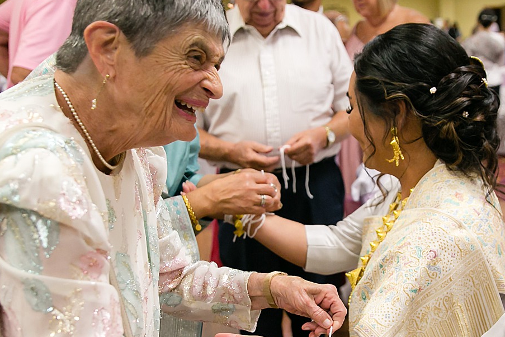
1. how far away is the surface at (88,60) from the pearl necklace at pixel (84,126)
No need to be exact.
roughly 8 centimeters
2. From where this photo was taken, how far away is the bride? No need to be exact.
roughly 142 centimeters
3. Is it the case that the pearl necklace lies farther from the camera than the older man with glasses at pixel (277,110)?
no
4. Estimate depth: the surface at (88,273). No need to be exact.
roughly 100 centimeters
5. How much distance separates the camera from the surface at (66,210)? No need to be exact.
roughly 97 centimeters
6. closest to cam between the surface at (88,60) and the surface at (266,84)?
the surface at (88,60)
